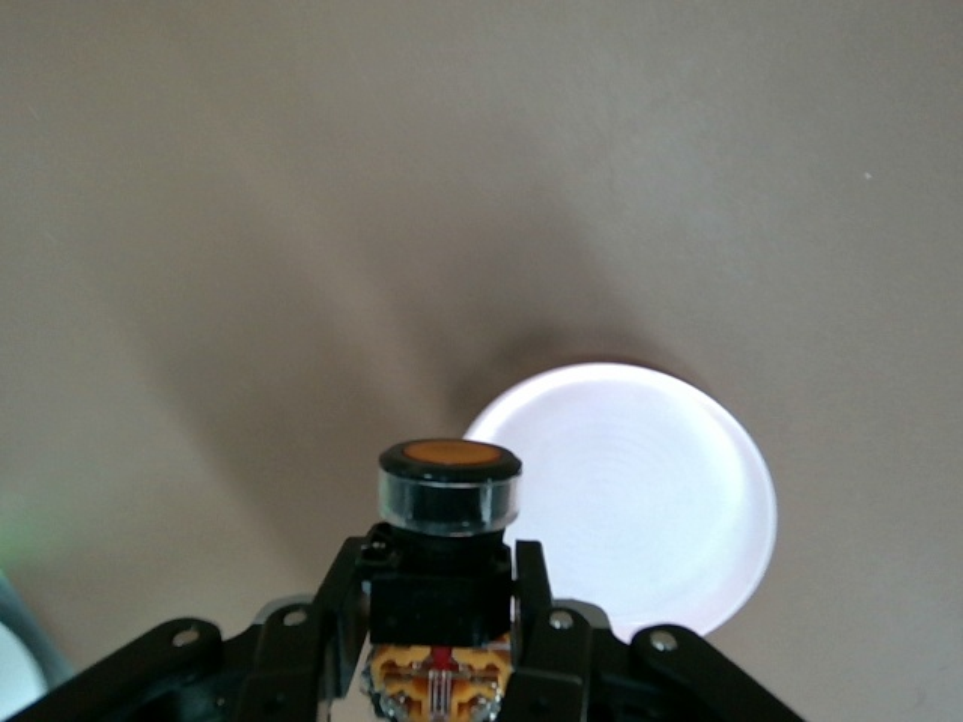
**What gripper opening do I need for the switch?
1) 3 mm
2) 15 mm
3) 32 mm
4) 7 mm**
3)

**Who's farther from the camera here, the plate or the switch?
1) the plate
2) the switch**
1)

